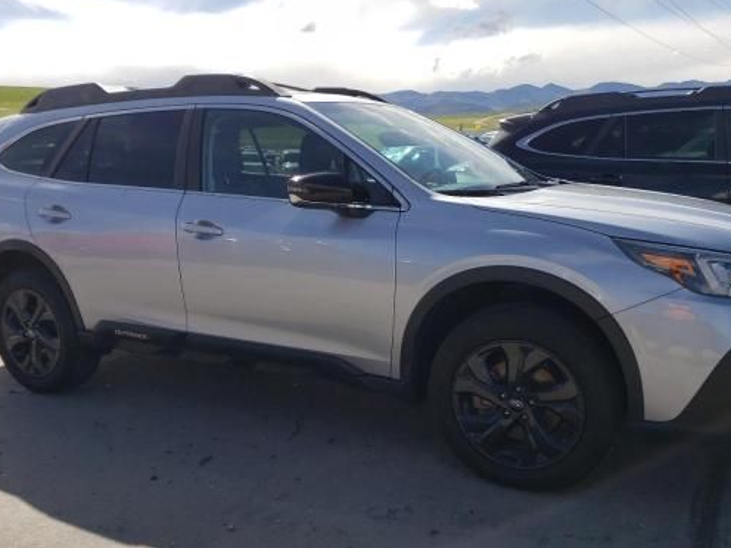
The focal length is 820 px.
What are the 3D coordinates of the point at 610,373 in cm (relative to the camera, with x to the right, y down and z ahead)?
(99, 40, 327)

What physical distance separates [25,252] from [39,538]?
2.07m

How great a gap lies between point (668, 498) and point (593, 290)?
99 cm

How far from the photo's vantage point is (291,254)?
3852 millimetres

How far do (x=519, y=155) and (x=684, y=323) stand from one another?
4.26 m

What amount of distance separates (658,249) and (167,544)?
2.24 metres

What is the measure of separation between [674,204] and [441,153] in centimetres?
119

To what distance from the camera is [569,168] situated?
6911 millimetres

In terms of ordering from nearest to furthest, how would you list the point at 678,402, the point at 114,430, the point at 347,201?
the point at 678,402 < the point at 347,201 < the point at 114,430

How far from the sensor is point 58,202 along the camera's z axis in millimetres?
4734

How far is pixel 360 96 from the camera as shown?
4.86 meters

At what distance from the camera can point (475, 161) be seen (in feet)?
14.7

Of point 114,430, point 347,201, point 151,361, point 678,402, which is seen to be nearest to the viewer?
point 678,402

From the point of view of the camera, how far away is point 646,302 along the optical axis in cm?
311

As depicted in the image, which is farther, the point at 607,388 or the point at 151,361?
the point at 151,361

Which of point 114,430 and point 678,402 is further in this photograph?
point 114,430

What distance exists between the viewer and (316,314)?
3856mm

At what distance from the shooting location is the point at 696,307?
9.95 feet

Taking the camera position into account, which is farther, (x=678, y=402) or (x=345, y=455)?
(x=345, y=455)

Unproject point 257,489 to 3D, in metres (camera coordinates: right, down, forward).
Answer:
(-0.49, 0.97, 3.68)

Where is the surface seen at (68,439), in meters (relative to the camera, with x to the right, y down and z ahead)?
(-1.57, 0.88, 4.36)

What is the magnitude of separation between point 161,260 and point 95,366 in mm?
1196

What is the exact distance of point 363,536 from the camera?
10.6ft
